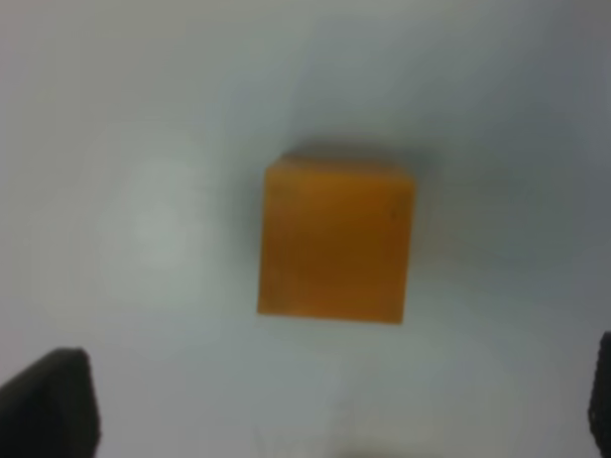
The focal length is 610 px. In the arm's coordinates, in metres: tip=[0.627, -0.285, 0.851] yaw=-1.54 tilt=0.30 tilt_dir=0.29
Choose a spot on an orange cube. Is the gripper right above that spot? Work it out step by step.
Orange cube: pixel (335, 240)
Spot straight below the gripper: (333, 306)
Offset right in the picture ≈ 0.000 m
Offset up in the picture ≈ 0.019 m
Picture right, in the arm's axes = (cos(yaw), sin(yaw)) = (cos(-1.54), sin(-1.54)) = (0.031, -1.000)
Picture up, in the arm's axes = (-sin(yaw), cos(yaw)) = (1.000, 0.031)
Move = offset right × picture right + offset up × picture up = 0.000 × (0.031, -1.000) + 0.019 × (1.000, 0.031) = (0.019, 0.001) m
Goal = tip + move = (0.627, -0.285) + (0.019, 0.001) = (0.646, -0.284) m
Length of the move = √(0.019² + 0.001²) = 0.019 m
Lined up (within 0.02 m)? 0.019 < 0.02, so yes
